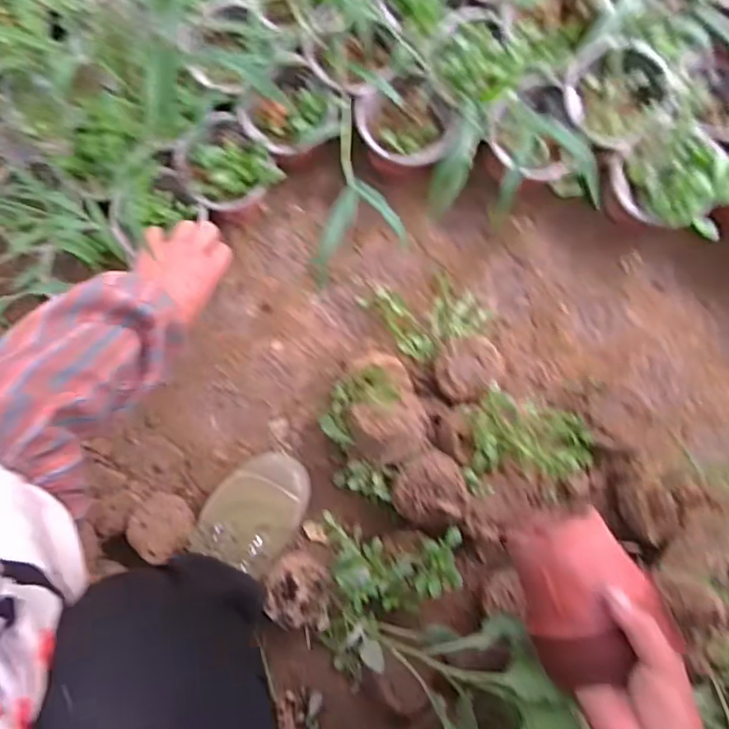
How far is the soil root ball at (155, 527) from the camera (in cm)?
61.6
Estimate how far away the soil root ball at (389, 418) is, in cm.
58.5
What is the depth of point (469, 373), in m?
0.58
